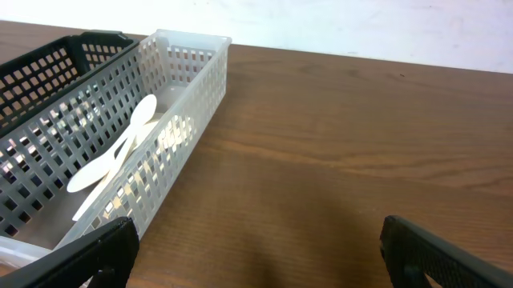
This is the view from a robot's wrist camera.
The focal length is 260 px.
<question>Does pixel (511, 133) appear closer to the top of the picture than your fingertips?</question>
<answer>yes</answer>
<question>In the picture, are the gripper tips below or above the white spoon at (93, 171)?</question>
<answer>below</answer>
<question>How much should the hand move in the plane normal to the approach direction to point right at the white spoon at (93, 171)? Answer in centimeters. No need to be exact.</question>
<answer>left by 18cm; down by 8cm</answer>
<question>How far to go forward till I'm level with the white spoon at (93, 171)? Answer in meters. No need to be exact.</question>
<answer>about 0.17m</answer>
